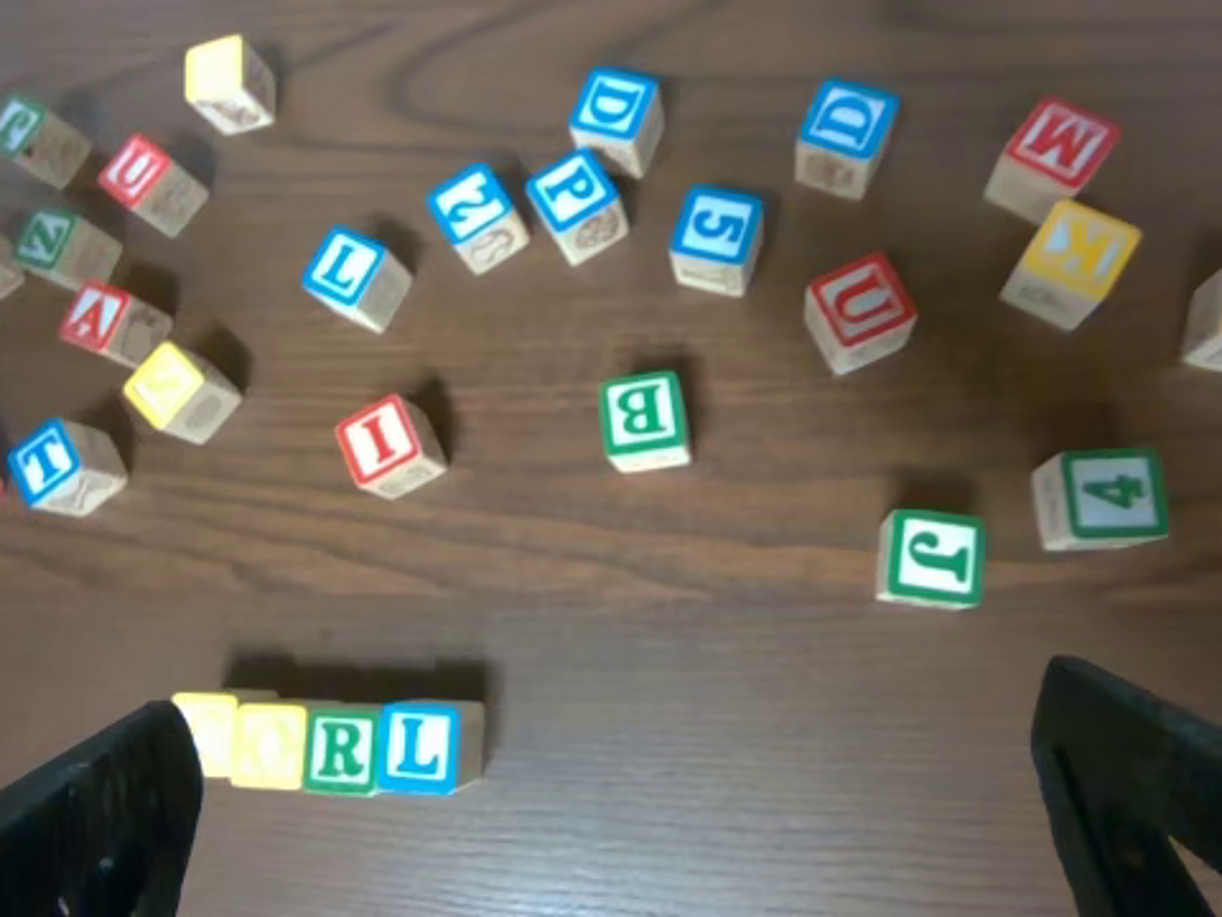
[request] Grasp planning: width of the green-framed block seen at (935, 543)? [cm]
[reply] 3.4 cm.
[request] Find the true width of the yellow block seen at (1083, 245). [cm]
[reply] 2.9 cm.
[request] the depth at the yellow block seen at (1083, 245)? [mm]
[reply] 293 mm.
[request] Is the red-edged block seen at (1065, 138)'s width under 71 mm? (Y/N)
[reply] Y.
